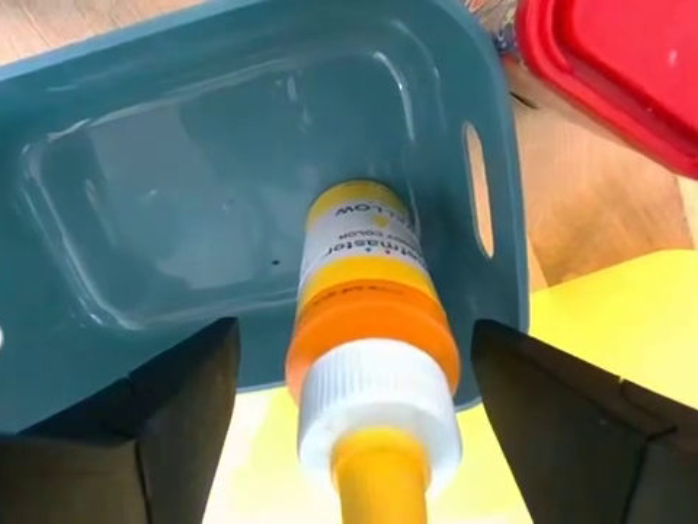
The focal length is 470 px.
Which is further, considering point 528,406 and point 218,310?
point 218,310

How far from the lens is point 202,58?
13.6 cm

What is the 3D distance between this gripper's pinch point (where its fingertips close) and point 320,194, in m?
0.06

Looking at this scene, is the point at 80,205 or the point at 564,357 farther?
the point at 80,205

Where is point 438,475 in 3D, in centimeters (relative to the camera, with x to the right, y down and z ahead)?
(1.4, 3.5, 7.8)

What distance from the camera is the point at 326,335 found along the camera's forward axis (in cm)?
8.7

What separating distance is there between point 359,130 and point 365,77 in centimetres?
1.5

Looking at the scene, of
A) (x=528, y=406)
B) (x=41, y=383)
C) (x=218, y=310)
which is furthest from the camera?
(x=218, y=310)

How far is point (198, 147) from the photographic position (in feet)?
0.49

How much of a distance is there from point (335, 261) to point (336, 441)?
1.67 inches

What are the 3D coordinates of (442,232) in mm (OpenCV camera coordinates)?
(28, -9, 148)

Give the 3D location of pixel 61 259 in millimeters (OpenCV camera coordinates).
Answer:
(-103, -1, 162)

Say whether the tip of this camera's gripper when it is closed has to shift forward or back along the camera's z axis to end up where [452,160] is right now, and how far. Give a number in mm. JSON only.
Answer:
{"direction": "forward", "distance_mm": 22}

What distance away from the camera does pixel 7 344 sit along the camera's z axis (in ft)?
0.46

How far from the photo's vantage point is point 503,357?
9.4cm

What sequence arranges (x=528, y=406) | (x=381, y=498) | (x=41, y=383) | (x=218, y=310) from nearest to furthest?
(x=381, y=498), (x=528, y=406), (x=41, y=383), (x=218, y=310)

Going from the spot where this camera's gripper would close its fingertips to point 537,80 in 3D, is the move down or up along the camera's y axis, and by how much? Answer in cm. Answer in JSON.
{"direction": "up", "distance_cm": 4.6}

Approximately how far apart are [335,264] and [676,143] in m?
0.06

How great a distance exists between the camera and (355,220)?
0.12 meters

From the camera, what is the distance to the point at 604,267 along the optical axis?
0.562 ft

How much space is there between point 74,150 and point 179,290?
59 millimetres

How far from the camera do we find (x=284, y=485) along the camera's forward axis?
22.2cm

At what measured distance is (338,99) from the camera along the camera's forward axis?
0.14 meters

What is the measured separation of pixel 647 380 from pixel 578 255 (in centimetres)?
5.5

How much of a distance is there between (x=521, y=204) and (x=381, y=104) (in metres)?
0.06

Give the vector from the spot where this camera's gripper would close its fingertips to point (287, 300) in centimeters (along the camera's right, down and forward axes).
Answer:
(-2.6, -0.4, 6.1)

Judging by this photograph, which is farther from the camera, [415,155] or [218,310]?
[218,310]
